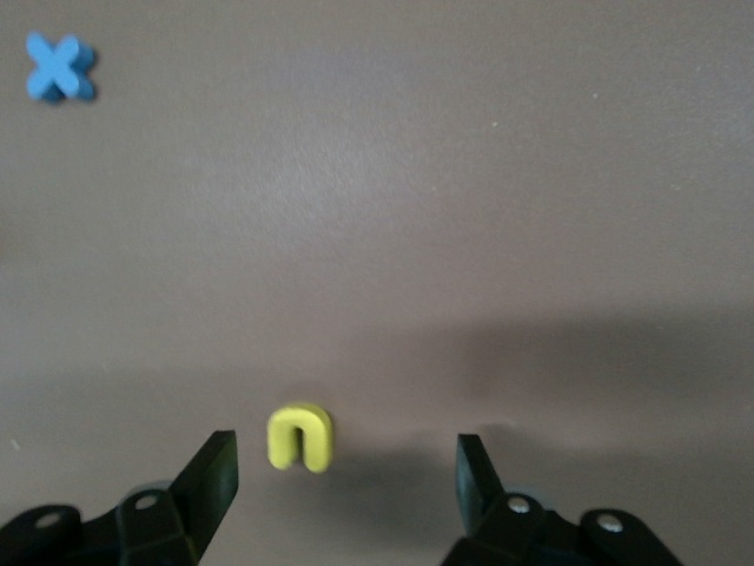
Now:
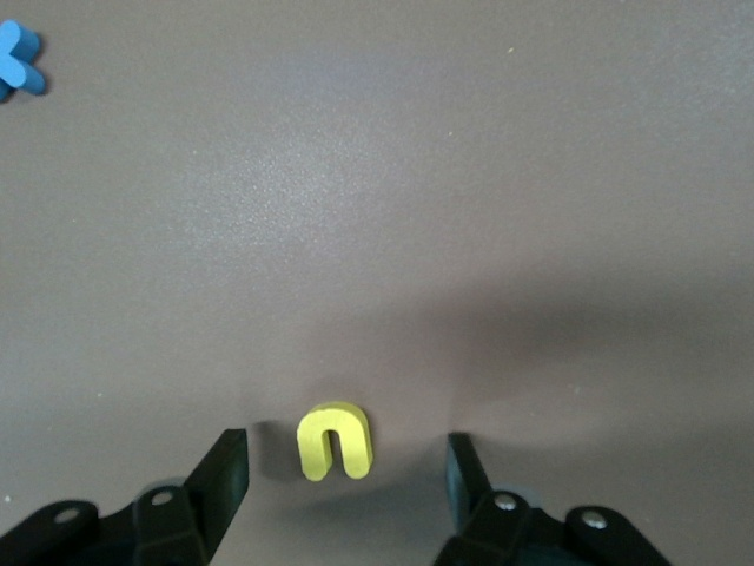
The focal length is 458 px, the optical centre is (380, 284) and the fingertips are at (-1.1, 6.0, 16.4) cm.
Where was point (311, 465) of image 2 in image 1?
[277, 455]
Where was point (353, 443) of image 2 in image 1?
[315, 441]
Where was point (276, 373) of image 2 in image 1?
[258, 371]
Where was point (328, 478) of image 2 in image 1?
[292, 468]
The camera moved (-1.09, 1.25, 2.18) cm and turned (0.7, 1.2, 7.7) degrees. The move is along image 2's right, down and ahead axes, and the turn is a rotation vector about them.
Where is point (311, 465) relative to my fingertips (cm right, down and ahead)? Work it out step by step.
Same point in image 1: (277, 455)
Lens distortion: small
Without the rotation = (277, 455) rotated by (-0.7, -1.2, -7.7) degrees = (291, 475)
Parallax in x = 291 - 311 = -20 px
Pixels from centre = 291 - 380 = -89 px
Depth = (focal length · move right - pixels from centre · move ahead) / parallax = (458 · (-1.09) - (-89) · 2.18) / (-20) = (-499.22 - (-194.02)) / (-20) = -305.2 / (-20) = 15.3 cm
Right of the camera = (x - centre x) · depth / focal length = (311 - 380) · 15.3 / 458 = -2.3 cm
Down from the camera = (y - centre y) · depth / focal length = (465 - 284) · 15.3 / 458 = 6.0 cm
Offset = (right, down, depth) - fingertips = (-2.3, 6.0, 15.3) - (-1.1, 6.0, 16.4) = (-1.2, 0.0, -1.1) cm
Between the fingers? yes
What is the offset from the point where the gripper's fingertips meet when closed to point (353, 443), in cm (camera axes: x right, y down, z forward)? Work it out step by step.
Same point in image 1: (315, 441)
Lens distortion: small
Without the rotation = (315, 441) rotated by (-0.7, -1.2, -7.7) degrees = (327, 456)
Parallax in x = 327 - 353 = -26 px
Pixels from centre = 327 - 380 = -53 px
Depth = (focal length · move right - pixels from centre · move ahead) / parallax = (458 · (-1.09) - (-53) · 2.18) / (-26) = (-499.22 - (-115.54)) / (-26) = -383.68 / (-26) = 14.8 cm
Right of the camera = (x - centre x) · depth / focal length = (353 - 380) · 14.8 / 458 = -0.9 cm
Down from the camera = (y - centre y) · depth / focal length = (443 - 284) · 14.8 / 458 = 5.1 cm
Offset = (right, down, depth) - fingertips = (-0.9, 5.1, 14.8) - (-1.1, 6.0, 16.4) = (0.2, -0.9, -1.6) cm
Between the fingers? maybe
